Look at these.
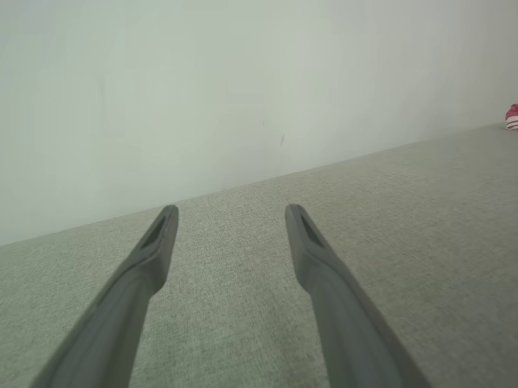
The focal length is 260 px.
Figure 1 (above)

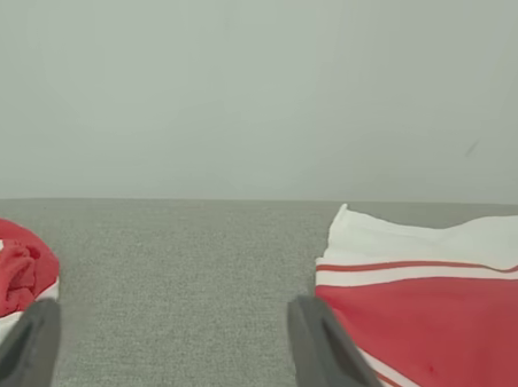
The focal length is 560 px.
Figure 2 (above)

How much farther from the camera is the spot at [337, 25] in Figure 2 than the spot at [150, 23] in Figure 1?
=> 261 millimetres.
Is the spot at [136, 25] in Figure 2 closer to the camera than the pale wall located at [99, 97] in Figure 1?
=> No.
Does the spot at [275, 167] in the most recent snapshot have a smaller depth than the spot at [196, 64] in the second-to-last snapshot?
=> No.
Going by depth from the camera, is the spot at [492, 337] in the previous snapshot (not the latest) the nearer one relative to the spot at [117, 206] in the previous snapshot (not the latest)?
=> Yes.
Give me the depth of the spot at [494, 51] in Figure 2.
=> About 628 millimetres.
